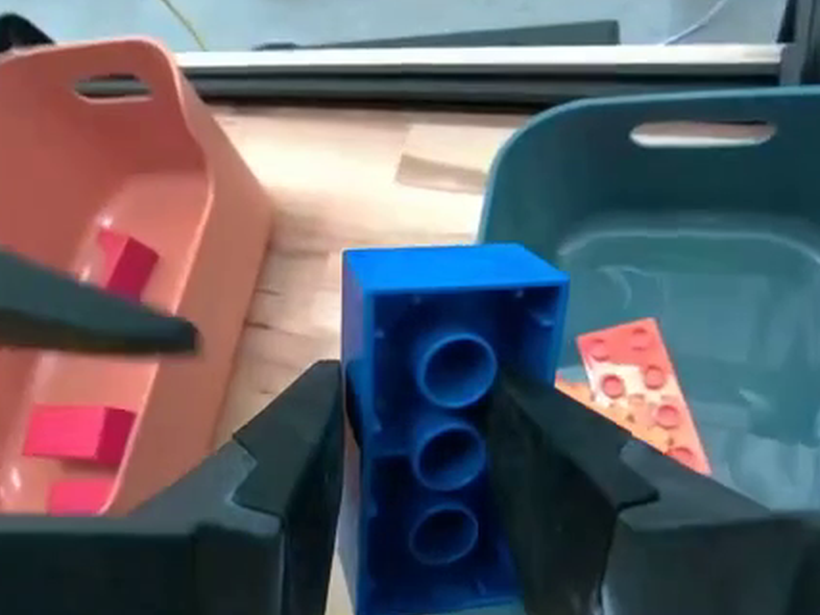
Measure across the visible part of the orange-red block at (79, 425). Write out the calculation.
Actual span ≈ 2.9 cm
Endpoints: (75, 459), (82, 406)
Apparent span = √((82 − 75)² + (459 − 406)²) = 53 px
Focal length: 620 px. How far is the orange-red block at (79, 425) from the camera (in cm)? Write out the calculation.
Distance from the camera = focal length × actual span ÷ apparent span = 620 × 2.9 ÷ 53 = 33.9 cm
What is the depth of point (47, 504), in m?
0.372
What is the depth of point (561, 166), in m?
0.265
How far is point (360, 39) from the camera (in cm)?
157.4
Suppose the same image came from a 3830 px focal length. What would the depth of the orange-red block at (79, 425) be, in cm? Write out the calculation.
Distance from the camera = focal length × actual span ÷ apparent span = 3830 × 2.9 ÷ 53 = 209.6 cm
